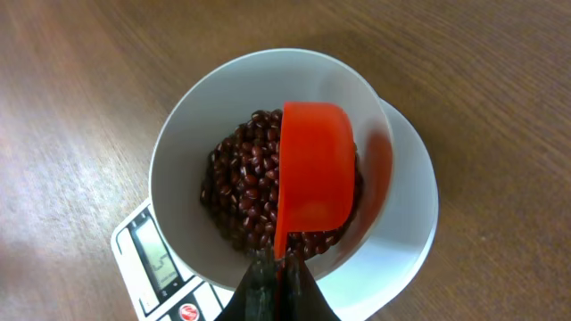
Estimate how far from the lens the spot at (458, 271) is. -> About 17.3 centimetres
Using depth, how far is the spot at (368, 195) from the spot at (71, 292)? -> About 25.1 centimetres
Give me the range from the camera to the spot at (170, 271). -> About 19.9 centimetres
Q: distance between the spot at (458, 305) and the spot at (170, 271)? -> About 18.3 centimetres
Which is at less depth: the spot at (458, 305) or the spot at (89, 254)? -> The spot at (458, 305)
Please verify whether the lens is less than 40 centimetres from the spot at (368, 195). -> Yes
